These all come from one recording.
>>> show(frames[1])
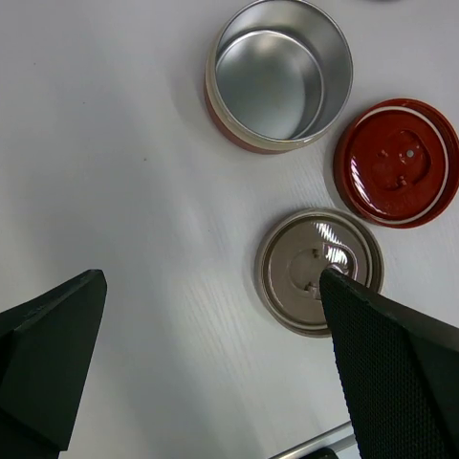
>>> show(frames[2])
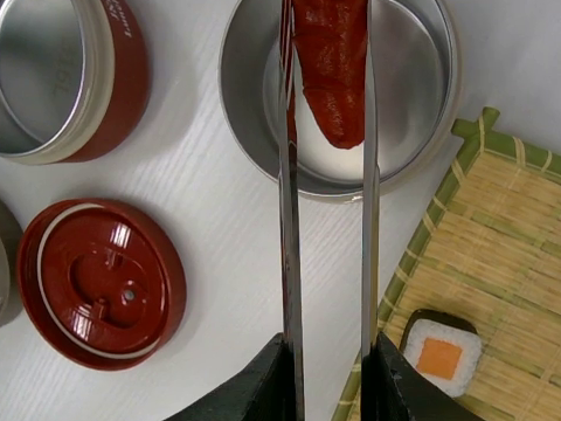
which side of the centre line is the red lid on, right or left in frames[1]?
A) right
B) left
A)
